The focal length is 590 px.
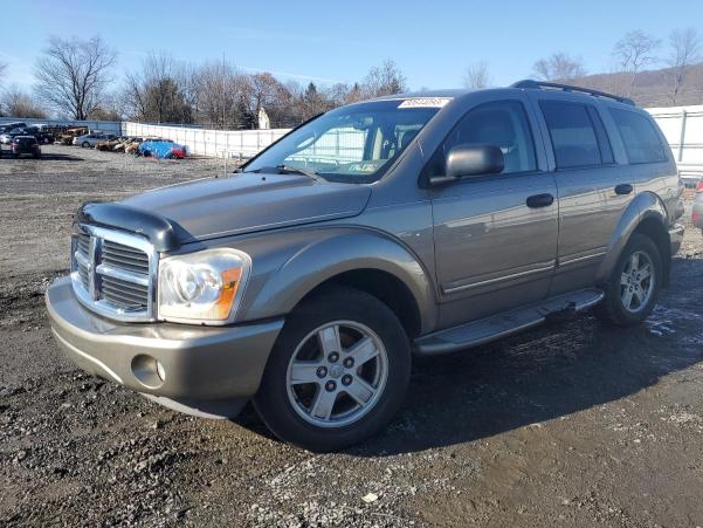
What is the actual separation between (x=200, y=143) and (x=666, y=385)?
169ft

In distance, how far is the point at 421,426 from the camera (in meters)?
3.37

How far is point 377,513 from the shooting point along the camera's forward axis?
2612mm

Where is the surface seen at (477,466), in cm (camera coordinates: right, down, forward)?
(65, 103, 299)

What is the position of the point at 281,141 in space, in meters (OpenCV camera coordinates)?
(-0.55, -0.96, 4.57)

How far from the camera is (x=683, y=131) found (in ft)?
55.4

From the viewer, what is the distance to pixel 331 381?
3.08 m

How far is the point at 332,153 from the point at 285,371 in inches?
63.0

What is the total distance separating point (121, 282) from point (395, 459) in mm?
1660

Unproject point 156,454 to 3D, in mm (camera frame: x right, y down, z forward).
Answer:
(-1017, 993, 3069)

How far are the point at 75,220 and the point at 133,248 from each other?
3.13 feet

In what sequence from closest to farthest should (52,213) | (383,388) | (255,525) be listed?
(255,525) < (383,388) < (52,213)

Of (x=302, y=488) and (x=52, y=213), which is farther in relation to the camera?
(x=52, y=213)

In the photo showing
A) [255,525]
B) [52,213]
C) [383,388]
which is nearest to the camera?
[255,525]

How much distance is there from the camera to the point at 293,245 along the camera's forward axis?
9.31ft

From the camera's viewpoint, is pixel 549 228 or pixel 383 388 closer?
pixel 383 388

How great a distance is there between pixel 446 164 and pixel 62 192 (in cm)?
1683

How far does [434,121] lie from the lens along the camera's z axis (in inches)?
143

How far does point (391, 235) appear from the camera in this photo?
3186mm

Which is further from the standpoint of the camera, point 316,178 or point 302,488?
point 316,178

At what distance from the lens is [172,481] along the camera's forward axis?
2.85m

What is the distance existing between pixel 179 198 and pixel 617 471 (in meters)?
2.71

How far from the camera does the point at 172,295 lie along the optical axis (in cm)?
270
